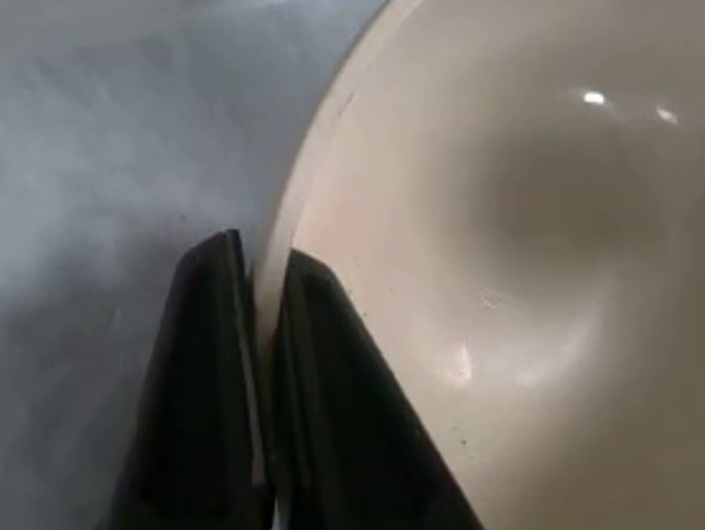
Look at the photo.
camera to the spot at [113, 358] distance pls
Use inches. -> approx. 27.3 in
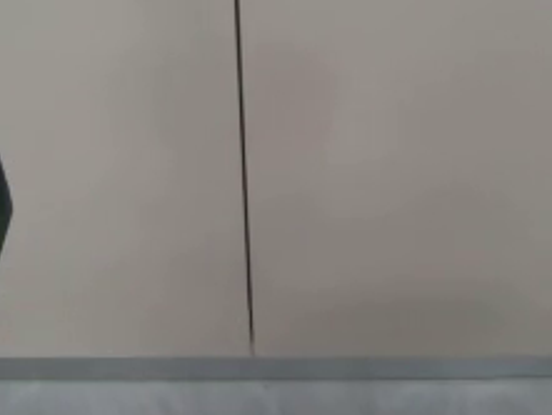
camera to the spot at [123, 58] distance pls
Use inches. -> approx. 21.2 in
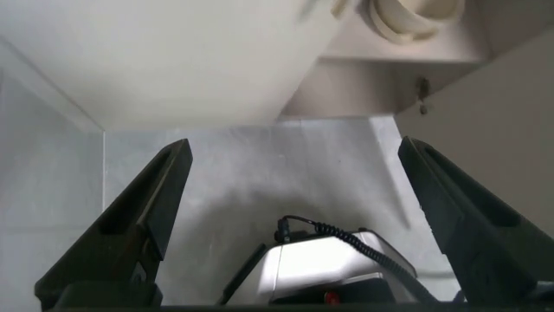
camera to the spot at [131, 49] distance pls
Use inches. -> approx. 13.9 in
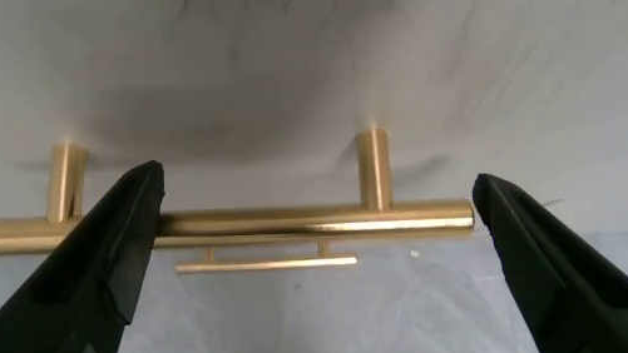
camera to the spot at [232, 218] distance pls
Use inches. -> approx. 5.2 in
